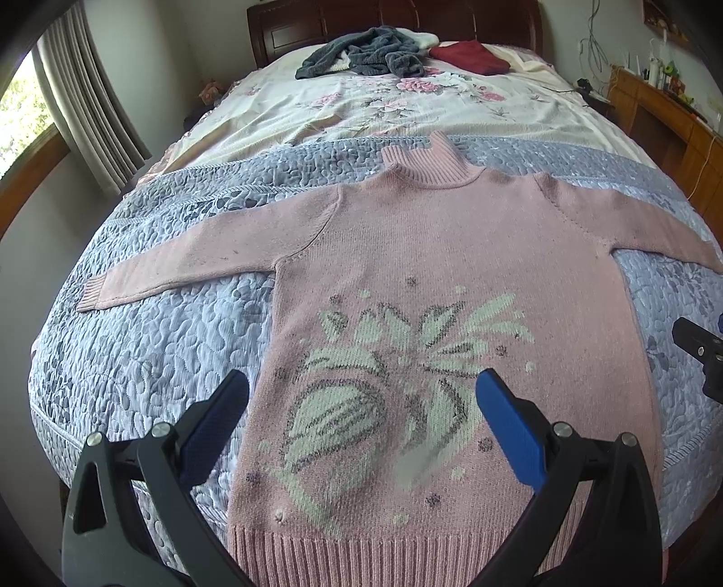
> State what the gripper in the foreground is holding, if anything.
The gripper is open and doesn't appear to be holding anything.
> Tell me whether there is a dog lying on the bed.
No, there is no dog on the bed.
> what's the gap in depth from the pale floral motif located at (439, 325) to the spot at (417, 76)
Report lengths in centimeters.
Approximately 49.8 centimeters.
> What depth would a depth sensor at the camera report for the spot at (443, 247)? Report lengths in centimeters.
Approximately 33.4 centimeters.
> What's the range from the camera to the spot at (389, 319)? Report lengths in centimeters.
Approximately 27.4 centimeters.
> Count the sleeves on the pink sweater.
Two sleeves.
